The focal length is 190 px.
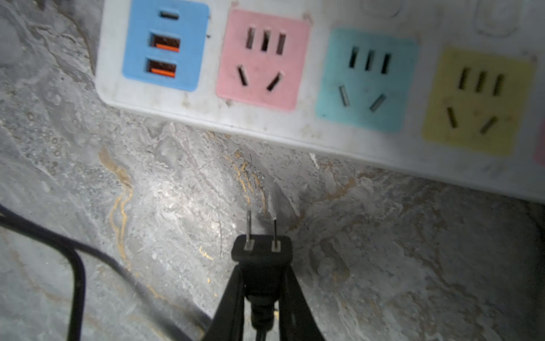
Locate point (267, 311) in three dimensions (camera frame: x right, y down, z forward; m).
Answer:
(0.002, 0.059, 0.084)

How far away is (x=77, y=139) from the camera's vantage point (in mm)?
117

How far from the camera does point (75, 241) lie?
0.397ft

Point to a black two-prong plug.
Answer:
(261, 251)

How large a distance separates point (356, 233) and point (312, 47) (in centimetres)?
9.3

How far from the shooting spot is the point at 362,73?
77 millimetres

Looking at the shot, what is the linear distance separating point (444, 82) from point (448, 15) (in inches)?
0.93

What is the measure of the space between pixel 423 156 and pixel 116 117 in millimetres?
160

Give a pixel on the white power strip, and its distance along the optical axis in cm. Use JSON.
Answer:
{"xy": [324, 89], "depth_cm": 7.8}

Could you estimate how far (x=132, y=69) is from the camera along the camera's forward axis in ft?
0.270

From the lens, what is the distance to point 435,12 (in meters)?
0.074

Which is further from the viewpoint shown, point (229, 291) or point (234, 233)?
point (234, 233)

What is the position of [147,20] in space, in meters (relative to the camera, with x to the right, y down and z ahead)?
(-0.049, -0.058, 0.081)

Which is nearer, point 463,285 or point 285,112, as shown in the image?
point 285,112

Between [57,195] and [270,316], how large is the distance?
5.72 inches

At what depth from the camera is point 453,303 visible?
108mm

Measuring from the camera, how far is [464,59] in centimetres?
7.4

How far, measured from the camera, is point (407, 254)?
10.8cm
